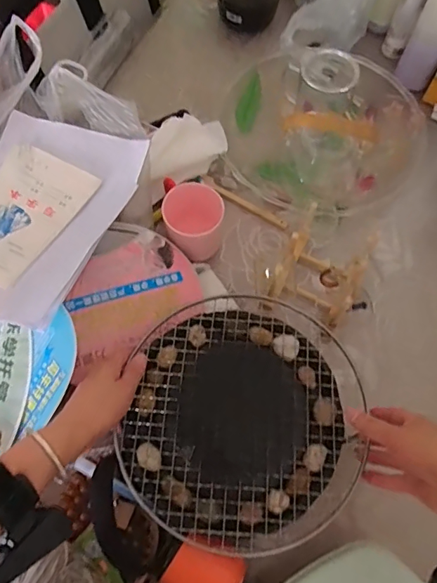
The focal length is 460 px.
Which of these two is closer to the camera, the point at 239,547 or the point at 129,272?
the point at 239,547

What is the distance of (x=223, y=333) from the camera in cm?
53.6

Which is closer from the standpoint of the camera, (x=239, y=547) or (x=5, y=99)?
(x=239, y=547)

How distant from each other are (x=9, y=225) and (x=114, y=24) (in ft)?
1.600

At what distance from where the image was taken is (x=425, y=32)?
29.80 inches

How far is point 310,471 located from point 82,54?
2.504ft

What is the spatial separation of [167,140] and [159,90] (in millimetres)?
211

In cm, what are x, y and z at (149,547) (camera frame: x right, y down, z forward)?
(-7.6, 28.0, 49.9)

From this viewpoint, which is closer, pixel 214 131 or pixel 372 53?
pixel 214 131

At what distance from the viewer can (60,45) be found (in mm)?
770

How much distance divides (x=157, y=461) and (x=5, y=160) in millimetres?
442

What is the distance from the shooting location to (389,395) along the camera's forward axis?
23.49 inches

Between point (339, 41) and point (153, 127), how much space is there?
348 mm

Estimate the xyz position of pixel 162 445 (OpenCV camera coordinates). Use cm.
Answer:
(-5.9, 16.4, 48.6)

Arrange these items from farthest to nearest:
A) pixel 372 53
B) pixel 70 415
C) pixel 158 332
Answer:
1. pixel 372 53
2. pixel 158 332
3. pixel 70 415

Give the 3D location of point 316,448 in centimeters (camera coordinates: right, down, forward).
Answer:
(10.6, 17.0, 49.3)

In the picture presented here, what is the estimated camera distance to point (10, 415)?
498 millimetres

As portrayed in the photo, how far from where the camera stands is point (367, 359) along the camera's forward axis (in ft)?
2.025

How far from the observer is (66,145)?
625 mm

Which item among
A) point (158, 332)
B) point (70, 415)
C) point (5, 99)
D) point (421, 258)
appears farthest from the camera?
point (421, 258)

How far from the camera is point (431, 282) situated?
2.232 ft

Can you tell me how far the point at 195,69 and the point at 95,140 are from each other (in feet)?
1.132

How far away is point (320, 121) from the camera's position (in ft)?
2.127
